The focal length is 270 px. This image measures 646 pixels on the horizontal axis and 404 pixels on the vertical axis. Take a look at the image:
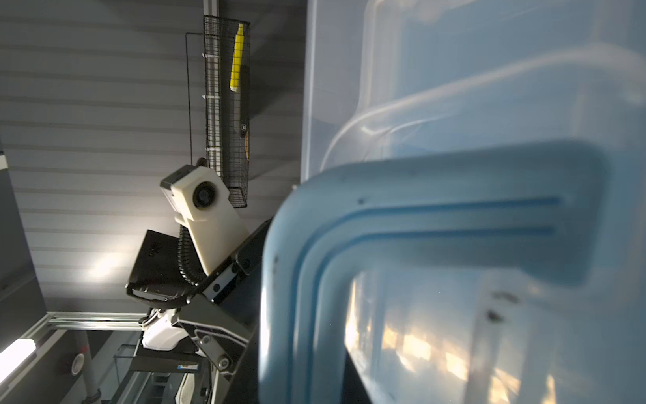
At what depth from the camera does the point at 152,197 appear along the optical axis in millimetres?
707

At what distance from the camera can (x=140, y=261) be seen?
0.787ft

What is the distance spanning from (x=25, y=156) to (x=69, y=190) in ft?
0.44

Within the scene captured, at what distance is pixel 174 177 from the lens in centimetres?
19.9

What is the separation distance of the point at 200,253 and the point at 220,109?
1.716 feet

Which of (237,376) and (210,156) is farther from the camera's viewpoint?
(210,156)

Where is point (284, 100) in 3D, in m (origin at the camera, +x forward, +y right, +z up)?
(0.678, -0.104, 0.252)

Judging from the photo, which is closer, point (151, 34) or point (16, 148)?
point (151, 34)

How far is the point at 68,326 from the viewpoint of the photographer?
31.49 inches

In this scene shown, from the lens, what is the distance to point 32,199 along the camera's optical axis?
671mm

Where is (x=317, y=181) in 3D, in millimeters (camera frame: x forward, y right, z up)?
(55, -2, 4)

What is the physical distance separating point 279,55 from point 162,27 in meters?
0.28

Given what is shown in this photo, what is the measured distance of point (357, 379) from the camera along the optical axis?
0.06 meters

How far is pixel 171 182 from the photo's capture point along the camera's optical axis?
19.4 cm

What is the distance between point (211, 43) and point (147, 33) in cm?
15.9

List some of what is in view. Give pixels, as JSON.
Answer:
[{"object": "clear lid", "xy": [445, 357]}, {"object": "blue handle", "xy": [424, 209]}]

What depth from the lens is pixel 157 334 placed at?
1.269 feet

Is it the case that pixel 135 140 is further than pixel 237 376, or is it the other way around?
pixel 135 140
